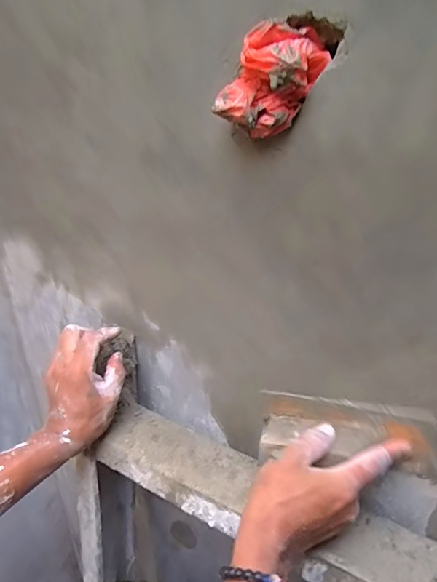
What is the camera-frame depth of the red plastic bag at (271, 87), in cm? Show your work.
Opposite edges: (311, 27), (245, 131)
Physical span parallel to the image plane: about 8.7 cm
Apparent span = sqrt((311 - 245)^2 + (131 - 27)^2) = 123 px
Focal length: about 430 px
Distance from the camera = focal length * physical span / apparent span = 430 * 8.7 / 123 = 30.4 cm
